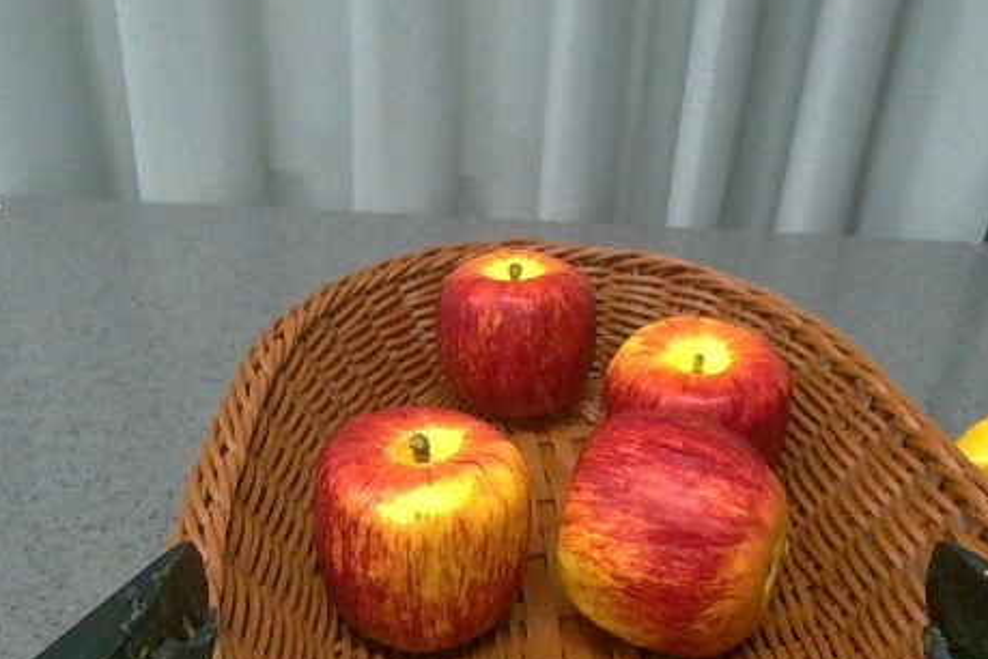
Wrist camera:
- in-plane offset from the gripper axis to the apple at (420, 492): 2.4 cm to the left, 7.8 cm down
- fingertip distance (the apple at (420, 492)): 13.9 cm
